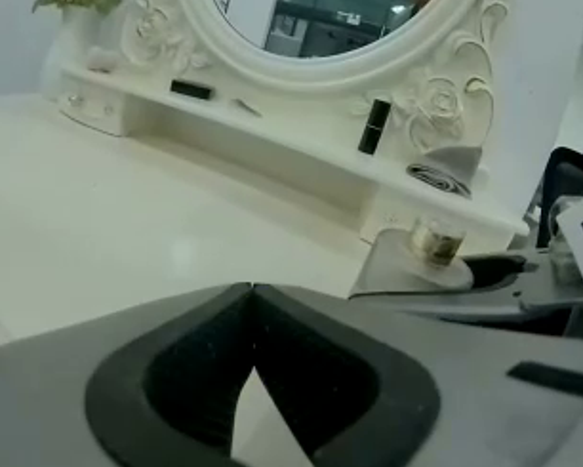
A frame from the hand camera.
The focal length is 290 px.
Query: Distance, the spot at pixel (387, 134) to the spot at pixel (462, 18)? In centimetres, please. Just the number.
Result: 20.0
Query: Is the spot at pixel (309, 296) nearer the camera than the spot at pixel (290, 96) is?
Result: yes
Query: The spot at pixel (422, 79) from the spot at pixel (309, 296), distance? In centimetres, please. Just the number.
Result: 38.5
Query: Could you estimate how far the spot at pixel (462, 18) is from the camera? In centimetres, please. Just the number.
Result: 29.8
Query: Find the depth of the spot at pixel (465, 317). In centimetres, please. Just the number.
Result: 13.0
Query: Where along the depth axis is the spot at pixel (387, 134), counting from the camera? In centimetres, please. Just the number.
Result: 38.9
